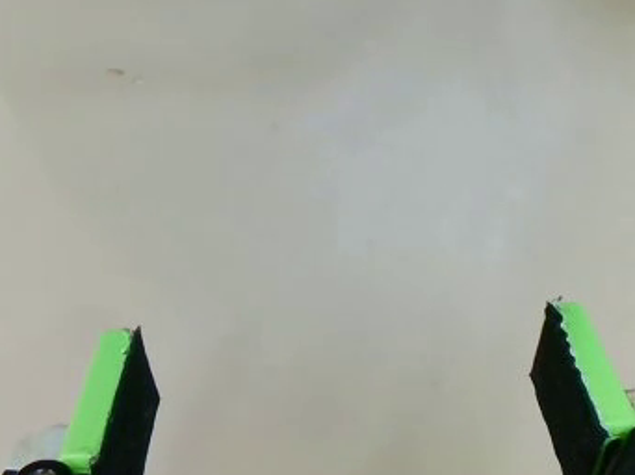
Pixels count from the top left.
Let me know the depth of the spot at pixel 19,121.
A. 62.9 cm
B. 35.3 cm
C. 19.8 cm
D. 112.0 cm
B
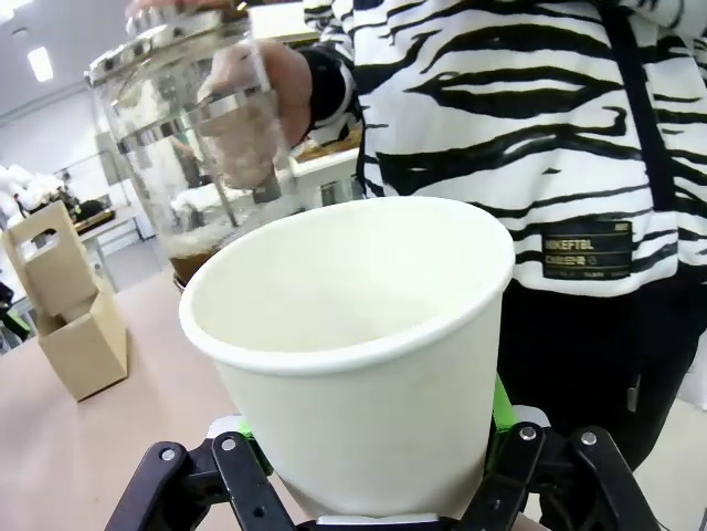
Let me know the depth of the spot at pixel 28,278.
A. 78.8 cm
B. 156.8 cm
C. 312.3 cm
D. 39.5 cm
D
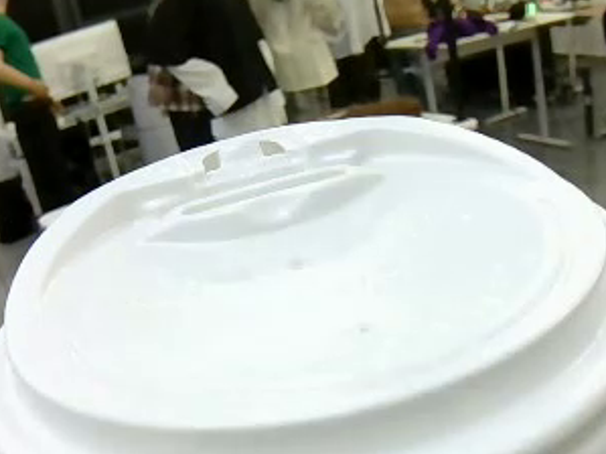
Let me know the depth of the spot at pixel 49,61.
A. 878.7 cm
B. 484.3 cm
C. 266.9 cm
B
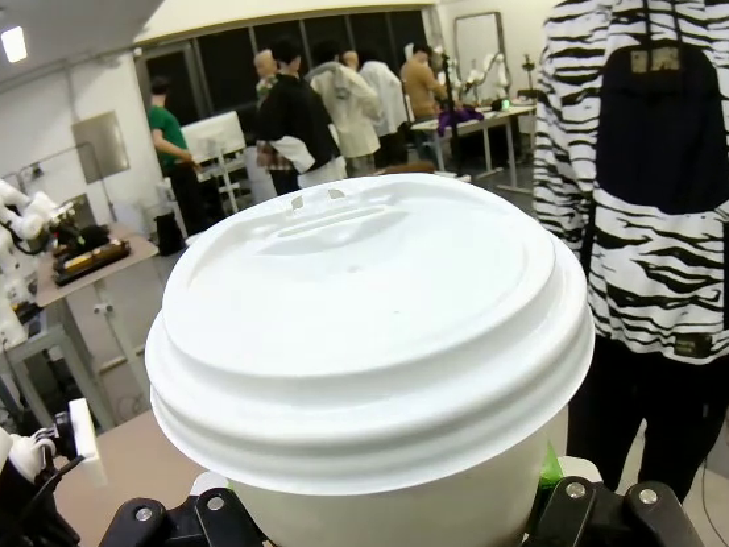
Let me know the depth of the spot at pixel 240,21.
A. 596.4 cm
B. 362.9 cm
A
